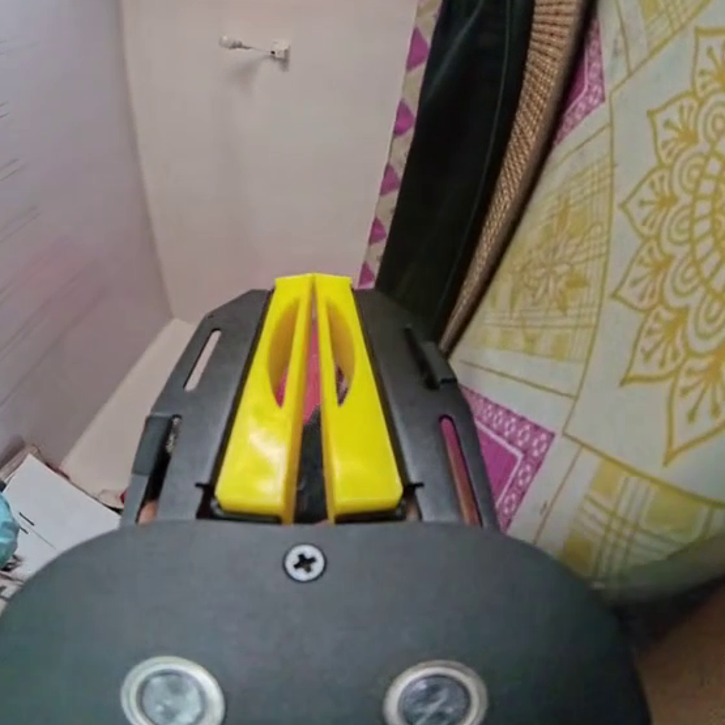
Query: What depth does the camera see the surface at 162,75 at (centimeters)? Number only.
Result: 180.6
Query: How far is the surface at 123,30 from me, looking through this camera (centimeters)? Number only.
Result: 150.4
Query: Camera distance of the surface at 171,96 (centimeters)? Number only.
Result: 194.2
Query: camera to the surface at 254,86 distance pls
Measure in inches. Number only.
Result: 73.1
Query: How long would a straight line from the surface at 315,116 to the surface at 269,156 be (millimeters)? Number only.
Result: 483
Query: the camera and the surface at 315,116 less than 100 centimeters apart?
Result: nope
